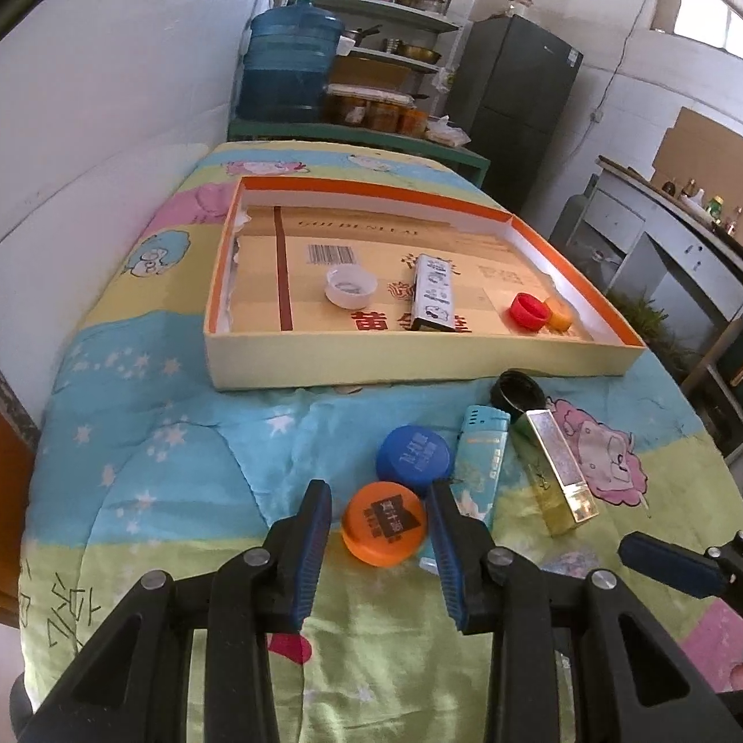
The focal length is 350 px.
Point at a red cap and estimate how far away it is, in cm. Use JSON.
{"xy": [528, 310], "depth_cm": 24.5}
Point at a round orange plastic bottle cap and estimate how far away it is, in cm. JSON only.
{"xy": [383, 531], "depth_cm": 11.2}
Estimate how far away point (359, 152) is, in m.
0.558
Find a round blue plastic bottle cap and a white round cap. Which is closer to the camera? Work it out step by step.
Round blue plastic bottle cap: at (414, 459), depth ≈ 13.3 cm
White round cap: at (351, 283), depth ≈ 20.6 cm
Compare the depths: 13.3 < 20.6
Closer: round blue plastic bottle cap
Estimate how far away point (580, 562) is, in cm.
11.1
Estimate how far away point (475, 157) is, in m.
0.897
